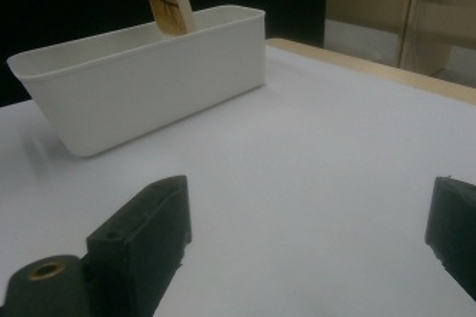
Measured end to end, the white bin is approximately 26cm.
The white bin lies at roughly 31cm from the camera.
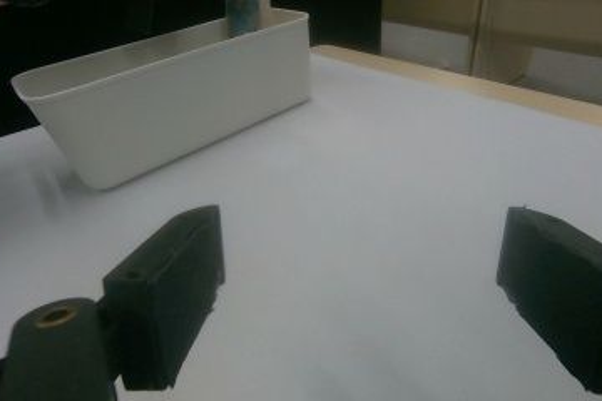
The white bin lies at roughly 31cm from the camera.
